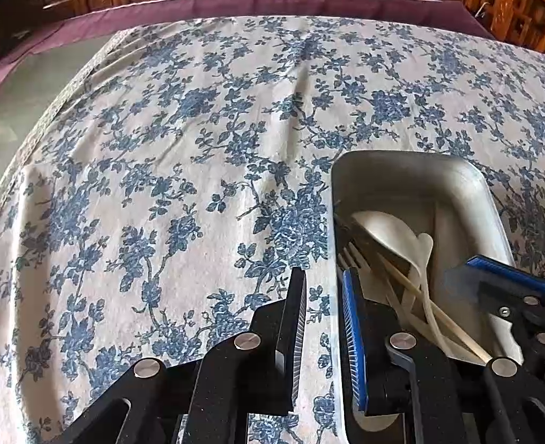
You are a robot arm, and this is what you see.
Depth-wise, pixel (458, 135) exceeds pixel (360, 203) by 5 cm.
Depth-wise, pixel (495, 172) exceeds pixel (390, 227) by 8 cm.
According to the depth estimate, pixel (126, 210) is 29 cm from the camera.
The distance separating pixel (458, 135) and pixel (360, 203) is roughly 17 cm.
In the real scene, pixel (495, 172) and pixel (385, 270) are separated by 19 cm, point to point.
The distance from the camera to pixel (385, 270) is 22 cm.
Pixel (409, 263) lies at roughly 21 cm from the camera.
